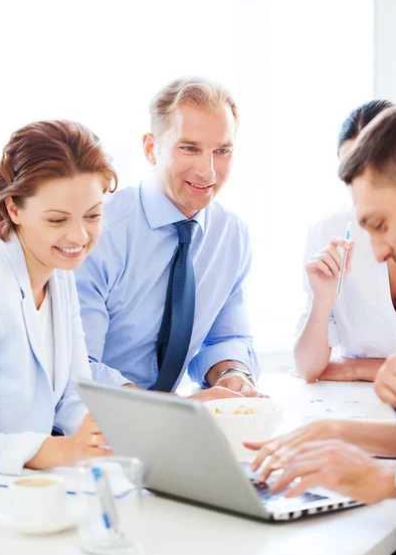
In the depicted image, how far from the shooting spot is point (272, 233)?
160 inches

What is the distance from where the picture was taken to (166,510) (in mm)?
1377

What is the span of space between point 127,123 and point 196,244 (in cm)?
98

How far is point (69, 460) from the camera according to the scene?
1611mm

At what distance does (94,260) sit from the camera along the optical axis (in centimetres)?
261

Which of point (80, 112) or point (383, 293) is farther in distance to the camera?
point (80, 112)

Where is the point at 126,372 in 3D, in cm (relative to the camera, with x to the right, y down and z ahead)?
(-23, 31, 268)

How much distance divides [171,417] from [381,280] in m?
1.65

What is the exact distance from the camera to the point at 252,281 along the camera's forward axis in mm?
4058

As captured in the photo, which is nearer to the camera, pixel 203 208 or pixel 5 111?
pixel 203 208

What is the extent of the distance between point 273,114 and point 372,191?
8.74ft

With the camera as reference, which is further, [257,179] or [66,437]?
[257,179]

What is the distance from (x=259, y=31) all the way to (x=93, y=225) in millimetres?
2279

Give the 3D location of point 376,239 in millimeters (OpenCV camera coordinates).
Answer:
(323, -69, 1510)

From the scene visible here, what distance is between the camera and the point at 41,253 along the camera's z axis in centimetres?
195

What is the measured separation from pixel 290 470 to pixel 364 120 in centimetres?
162

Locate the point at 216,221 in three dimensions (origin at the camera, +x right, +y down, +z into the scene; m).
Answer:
(0.06, -0.19, 2.85)

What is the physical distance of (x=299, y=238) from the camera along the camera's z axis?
4.10m

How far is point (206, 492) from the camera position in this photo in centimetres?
135

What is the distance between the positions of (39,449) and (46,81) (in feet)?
6.79

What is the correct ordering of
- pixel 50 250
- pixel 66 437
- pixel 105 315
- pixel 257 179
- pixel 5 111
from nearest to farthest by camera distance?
pixel 66 437 < pixel 50 250 < pixel 105 315 < pixel 5 111 < pixel 257 179

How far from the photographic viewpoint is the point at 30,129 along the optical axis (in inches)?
75.9

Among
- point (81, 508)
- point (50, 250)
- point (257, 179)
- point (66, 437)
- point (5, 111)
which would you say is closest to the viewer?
point (81, 508)
